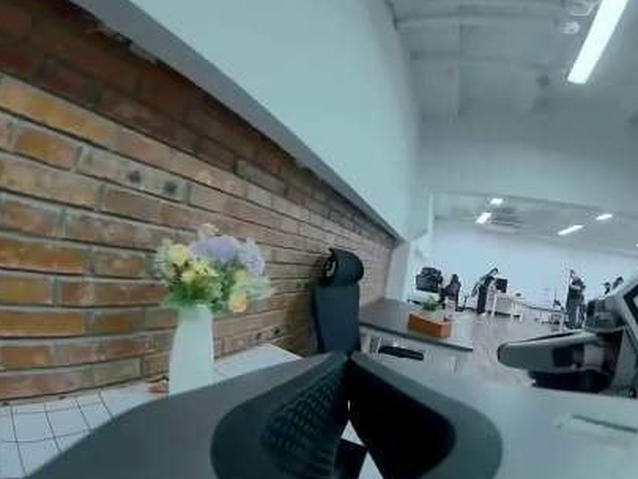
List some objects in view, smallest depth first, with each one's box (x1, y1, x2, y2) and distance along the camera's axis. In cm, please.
- flower bouquet: [153, 225, 273, 394]; 38.4 cm
- white vase: [169, 304, 214, 394]; 39.5 cm
- black office chair: [312, 249, 424, 361]; 104.4 cm
- brown planter box: [408, 312, 452, 339]; 134.8 cm
- gray desk: [359, 298, 473, 372]; 153.7 cm

